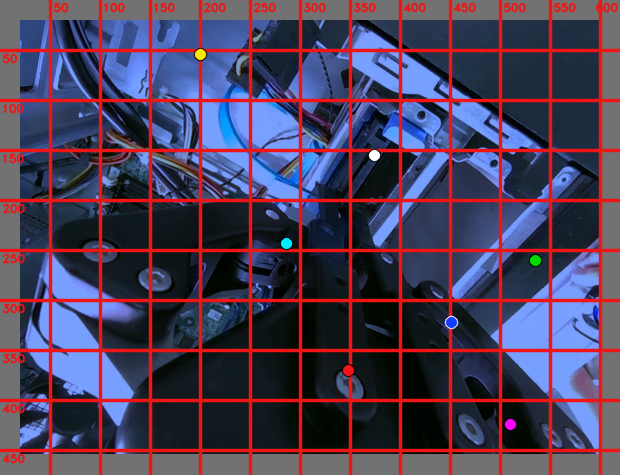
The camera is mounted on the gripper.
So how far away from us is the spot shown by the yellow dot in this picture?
approx. 28 cm
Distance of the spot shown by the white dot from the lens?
approx. 15 cm
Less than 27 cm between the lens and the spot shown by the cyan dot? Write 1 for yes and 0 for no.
1
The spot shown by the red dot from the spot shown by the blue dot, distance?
approx. 5 cm
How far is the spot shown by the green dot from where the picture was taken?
approx. 14 cm
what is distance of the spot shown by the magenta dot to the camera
approx. 8 cm
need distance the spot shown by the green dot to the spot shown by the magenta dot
approx. 8 cm
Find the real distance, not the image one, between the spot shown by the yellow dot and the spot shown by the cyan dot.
approx. 24 cm
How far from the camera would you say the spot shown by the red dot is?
approx. 7 cm
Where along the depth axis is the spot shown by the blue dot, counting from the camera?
approx. 11 cm
